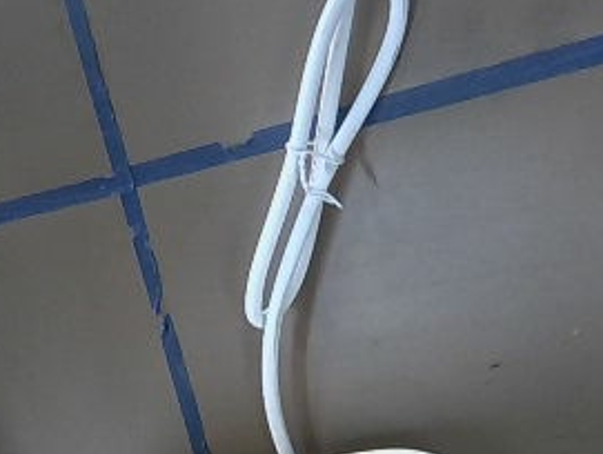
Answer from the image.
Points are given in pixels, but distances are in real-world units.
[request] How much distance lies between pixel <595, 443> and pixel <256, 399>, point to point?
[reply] Just about 150 mm.
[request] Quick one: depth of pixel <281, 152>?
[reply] Close to 428 mm.
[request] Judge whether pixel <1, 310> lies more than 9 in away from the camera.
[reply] Yes.
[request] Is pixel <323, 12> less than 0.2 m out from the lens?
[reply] No.
